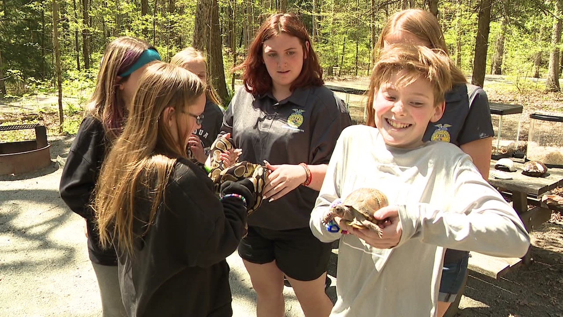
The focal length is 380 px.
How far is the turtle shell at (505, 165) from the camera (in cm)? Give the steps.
Edge pixels: (494, 165), (516, 167)
Physical span ≈ 28.8 cm
Apparent span = sqrt((516 - 494)^2 + (167 - 165)^2) = 22 px
Depth = focal length * physical span / apparent span = 380 * 28.8 / 22 = 497.5 cm
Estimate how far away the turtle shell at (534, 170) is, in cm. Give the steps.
Edge pixels: (523, 167), (547, 170)
Physical span ≈ 30.0 cm
Apparent span = sqrt((547 - 523)^2 + (170 - 167)^2) = 24 px
Depth = focal length * physical span / apparent span = 380 * 30.0 / 24 = 475.0 cm
